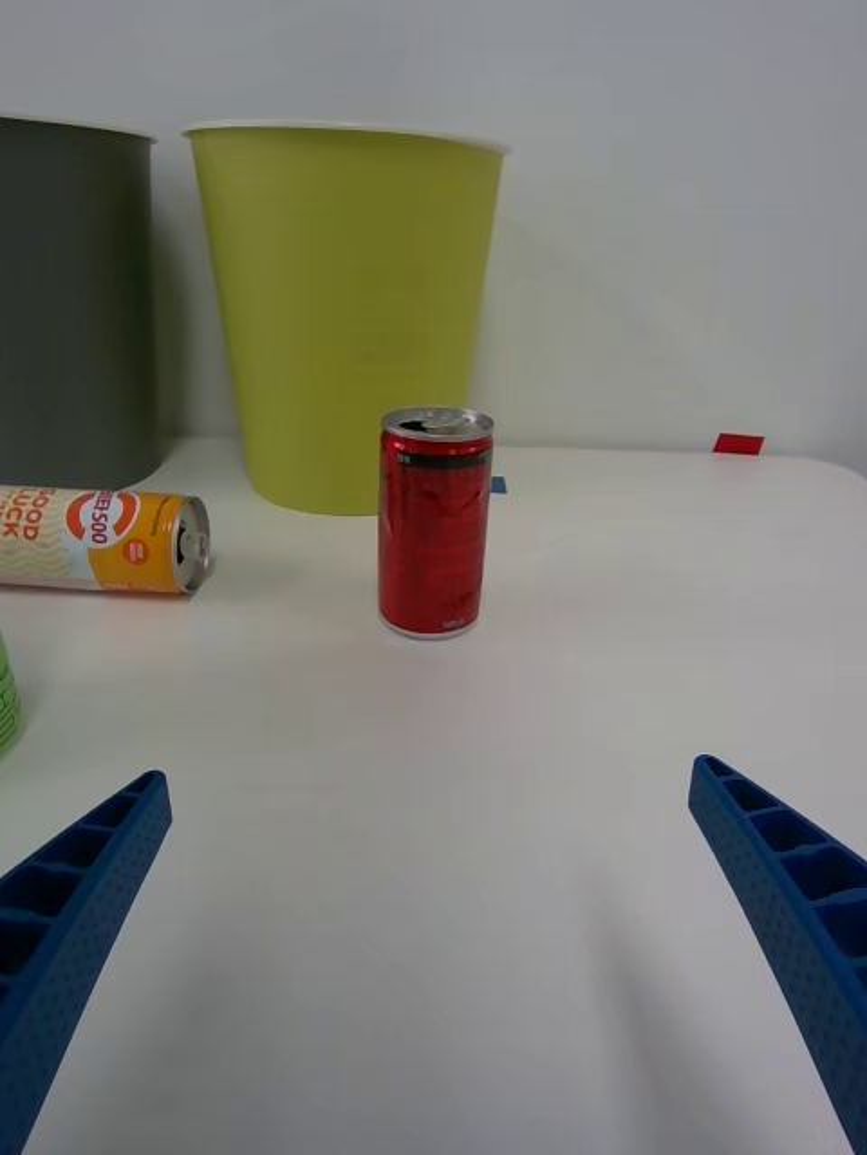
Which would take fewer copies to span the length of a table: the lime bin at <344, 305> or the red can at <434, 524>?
the lime bin
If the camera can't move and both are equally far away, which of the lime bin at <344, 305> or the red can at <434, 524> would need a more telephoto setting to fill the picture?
the red can
